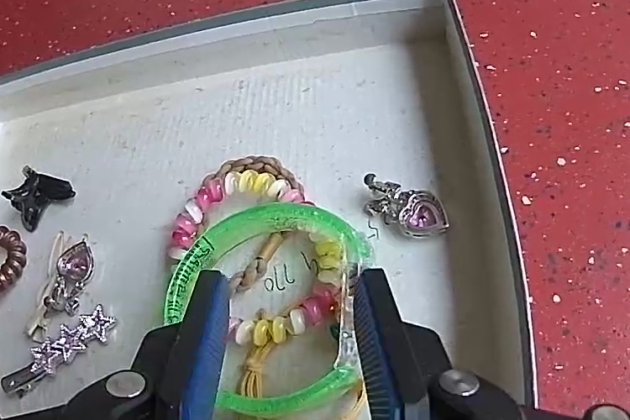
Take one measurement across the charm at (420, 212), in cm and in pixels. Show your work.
Real span ≈ 2.9 cm
Opposite edges: (373, 199), (447, 221)
Apparent span = √((447 − 373)² + (221 − 199)²) = 77 px
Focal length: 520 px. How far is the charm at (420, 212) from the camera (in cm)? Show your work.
Depth = focal length × real span / apparent span = 520 × 2.9 / 77 = 19.6 cm
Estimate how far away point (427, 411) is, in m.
0.073
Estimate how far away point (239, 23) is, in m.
0.246
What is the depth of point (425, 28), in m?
0.238
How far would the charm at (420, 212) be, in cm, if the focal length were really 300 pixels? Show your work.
Depth = focal length × real span / apparent span = 300 × 2.9 / 77 = 11.3 cm
